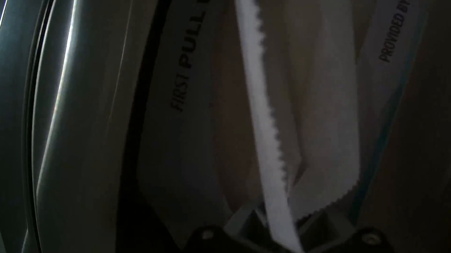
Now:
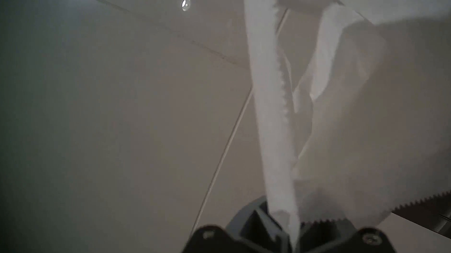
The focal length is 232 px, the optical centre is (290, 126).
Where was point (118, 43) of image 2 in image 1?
out of view
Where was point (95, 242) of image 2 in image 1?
out of view
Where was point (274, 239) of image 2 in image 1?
on the gripper
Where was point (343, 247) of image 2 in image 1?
on the gripper
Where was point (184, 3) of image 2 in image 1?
out of view
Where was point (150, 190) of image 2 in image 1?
out of view
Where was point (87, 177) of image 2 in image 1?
out of view
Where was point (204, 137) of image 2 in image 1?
out of view
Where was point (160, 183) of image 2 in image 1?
out of view
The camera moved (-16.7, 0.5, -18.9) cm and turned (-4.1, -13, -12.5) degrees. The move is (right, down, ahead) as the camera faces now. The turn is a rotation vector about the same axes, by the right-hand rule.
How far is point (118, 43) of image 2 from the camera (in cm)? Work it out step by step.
Match in image 1: out of view, so can't triangulate
Estimated depth: about 26.5 cm
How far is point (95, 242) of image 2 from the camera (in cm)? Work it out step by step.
Match in image 1: out of view, so can't triangulate
Estimated depth: about 36.1 cm
